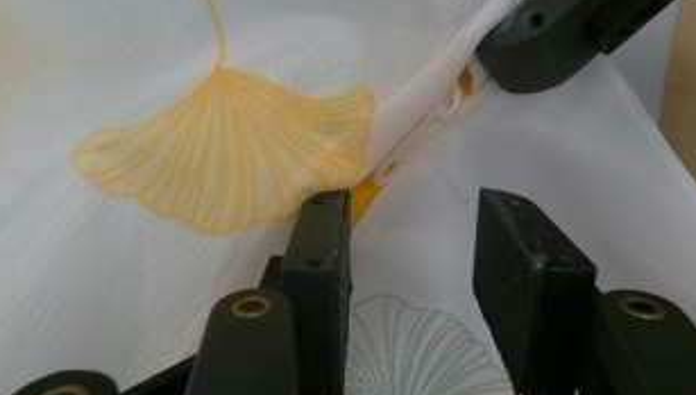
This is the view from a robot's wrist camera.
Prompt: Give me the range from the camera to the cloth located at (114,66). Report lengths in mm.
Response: Roughly 124 mm from the viewpoint.

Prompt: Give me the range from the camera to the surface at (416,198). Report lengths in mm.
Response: Roughly 136 mm from the viewpoint.

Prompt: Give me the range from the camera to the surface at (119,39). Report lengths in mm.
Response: Roughly 128 mm from the viewpoint.

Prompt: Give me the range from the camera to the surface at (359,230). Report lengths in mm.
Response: Roughly 124 mm from the viewpoint.

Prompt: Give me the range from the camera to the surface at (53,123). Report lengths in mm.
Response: Roughly 111 mm from the viewpoint.

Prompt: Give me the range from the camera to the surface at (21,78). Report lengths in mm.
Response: Roughly 115 mm from the viewpoint.

